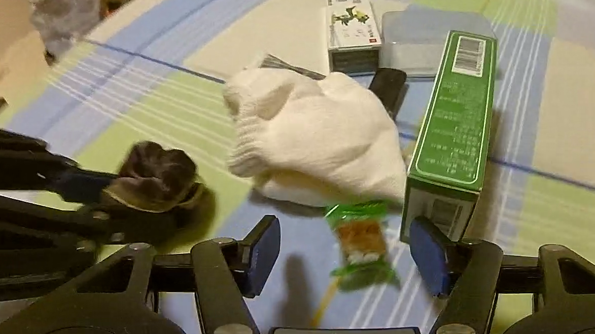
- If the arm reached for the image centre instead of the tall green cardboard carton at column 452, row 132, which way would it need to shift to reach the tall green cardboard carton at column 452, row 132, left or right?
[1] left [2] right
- [2] right
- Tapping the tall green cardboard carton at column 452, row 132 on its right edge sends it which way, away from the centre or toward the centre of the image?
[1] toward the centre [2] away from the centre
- [1] toward the centre
